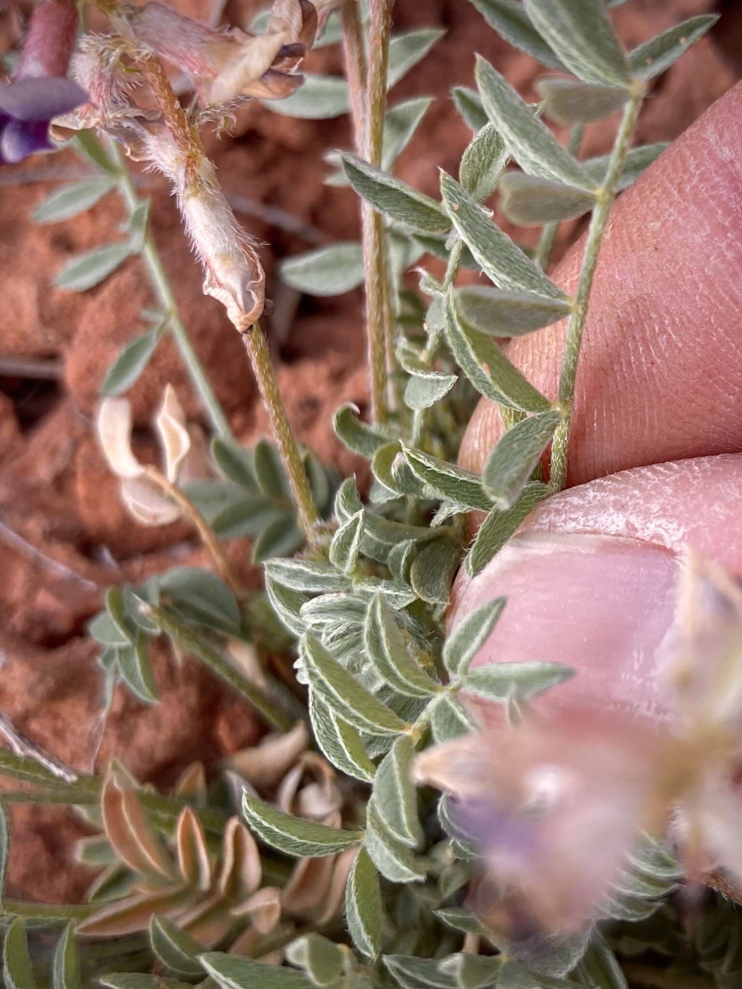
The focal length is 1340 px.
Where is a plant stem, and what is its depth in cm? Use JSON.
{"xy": [588, 282], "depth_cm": 7.4}
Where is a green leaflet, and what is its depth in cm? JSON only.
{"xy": [527, 131], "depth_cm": 7.3}
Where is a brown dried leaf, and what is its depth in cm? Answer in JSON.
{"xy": [132, 830], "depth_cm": 9.7}
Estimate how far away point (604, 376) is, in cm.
9.4
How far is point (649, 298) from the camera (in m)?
0.094
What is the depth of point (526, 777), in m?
0.060
